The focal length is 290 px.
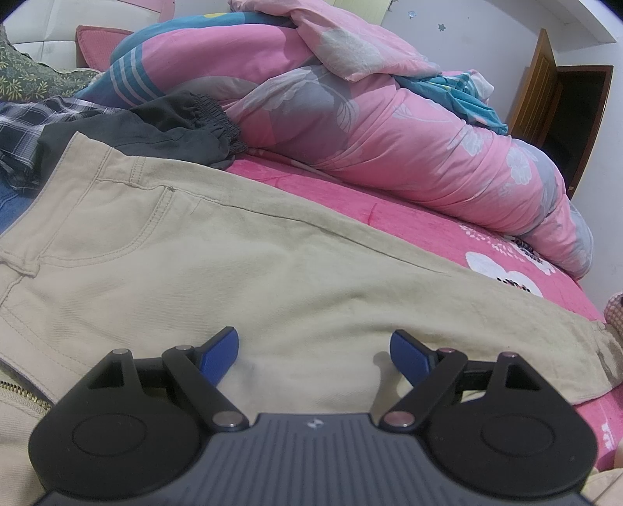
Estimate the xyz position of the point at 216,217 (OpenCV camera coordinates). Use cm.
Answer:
(-7.6, -4.0, 22.0)

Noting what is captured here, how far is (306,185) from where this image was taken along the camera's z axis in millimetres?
406

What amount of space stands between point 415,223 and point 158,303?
0.386m

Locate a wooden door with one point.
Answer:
(540, 85)

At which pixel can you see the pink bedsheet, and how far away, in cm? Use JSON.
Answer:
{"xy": [390, 218], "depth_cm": 40.8}

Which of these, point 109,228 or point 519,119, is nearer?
point 109,228

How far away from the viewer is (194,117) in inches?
14.33

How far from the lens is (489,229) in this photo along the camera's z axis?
58.5 centimetres

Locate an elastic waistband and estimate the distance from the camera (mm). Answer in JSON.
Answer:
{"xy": [222, 125], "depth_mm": 383}

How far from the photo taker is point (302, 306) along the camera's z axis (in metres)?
0.172

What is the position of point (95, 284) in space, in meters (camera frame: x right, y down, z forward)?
(-0.121, 0.009, 0.129)

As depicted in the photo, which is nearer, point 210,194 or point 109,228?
point 109,228

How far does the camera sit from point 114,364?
0.251 feet

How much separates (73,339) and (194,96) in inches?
15.44

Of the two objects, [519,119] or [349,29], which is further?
[519,119]

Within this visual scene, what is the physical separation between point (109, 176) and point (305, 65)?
351 mm

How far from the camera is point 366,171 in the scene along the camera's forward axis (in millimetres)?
458

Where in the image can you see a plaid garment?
(30,121)

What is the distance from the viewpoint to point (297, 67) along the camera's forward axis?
1.255ft

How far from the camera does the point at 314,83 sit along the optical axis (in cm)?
37.4

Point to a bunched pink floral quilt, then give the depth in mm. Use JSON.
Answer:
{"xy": [390, 128], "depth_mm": 414}

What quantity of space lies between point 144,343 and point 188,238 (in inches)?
3.68
